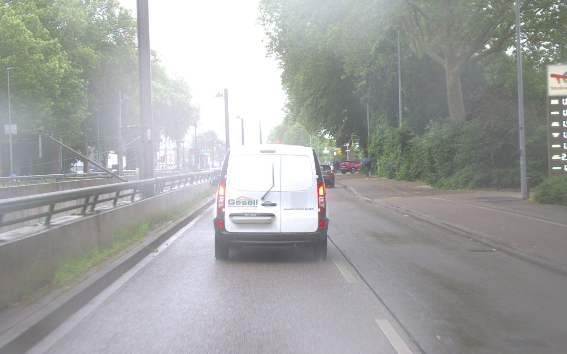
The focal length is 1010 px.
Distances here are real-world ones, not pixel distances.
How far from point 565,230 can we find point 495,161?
79.3 ft

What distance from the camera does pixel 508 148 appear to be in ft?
138

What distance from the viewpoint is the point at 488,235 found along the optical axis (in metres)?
19.6

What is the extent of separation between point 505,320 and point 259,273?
4.98 meters

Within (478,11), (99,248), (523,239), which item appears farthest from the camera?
(478,11)

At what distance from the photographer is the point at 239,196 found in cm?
1464

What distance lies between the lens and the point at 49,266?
407 inches

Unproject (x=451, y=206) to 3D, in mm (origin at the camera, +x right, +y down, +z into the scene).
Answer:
(5079, 981, 30344)

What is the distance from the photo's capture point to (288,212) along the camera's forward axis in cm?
1458

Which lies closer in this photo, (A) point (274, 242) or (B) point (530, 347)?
(B) point (530, 347)

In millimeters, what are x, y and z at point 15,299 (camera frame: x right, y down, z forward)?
(-2579, 1217, 9806)

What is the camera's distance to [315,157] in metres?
14.7

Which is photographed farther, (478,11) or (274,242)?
(478,11)

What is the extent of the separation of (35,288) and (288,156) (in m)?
5.24

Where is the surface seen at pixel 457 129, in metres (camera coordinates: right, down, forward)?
(8.65, -2.15, 49.63)

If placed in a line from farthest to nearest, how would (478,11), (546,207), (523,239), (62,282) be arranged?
(478,11), (546,207), (523,239), (62,282)

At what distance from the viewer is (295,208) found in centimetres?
1461

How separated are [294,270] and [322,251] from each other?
788 millimetres

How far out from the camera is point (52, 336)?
8.80 meters

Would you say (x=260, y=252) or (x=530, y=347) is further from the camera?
(x=260, y=252)

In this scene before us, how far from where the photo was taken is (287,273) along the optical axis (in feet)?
47.4

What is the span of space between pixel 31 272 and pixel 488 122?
35.3 metres

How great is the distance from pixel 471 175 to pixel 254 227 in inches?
1258
